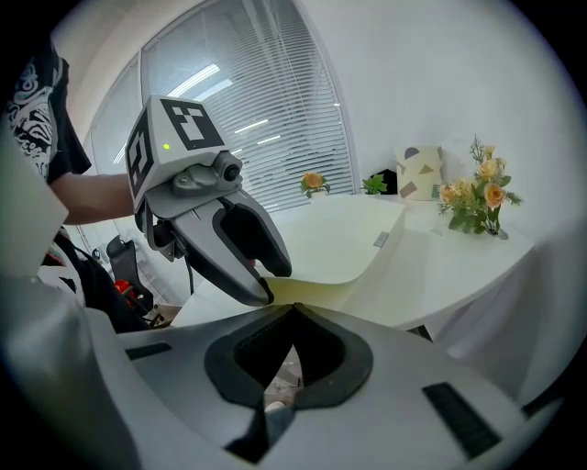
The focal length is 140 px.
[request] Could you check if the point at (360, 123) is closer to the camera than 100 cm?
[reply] Yes
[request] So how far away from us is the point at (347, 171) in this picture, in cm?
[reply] 61.4 cm
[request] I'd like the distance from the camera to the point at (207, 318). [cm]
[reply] 18.1 cm
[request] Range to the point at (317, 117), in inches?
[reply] 20.5 in
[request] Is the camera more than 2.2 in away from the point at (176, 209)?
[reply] Yes
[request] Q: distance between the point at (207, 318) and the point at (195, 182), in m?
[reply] 0.206 m
